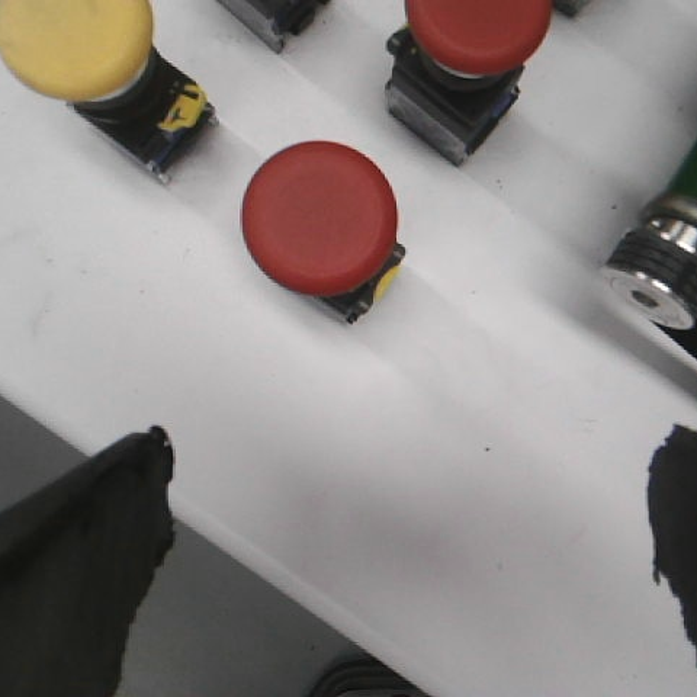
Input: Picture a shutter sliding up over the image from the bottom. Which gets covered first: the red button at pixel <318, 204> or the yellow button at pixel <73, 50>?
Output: the red button
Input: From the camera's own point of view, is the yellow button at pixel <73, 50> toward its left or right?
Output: left
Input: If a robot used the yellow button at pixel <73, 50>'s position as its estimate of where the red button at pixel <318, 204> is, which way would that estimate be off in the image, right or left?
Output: left
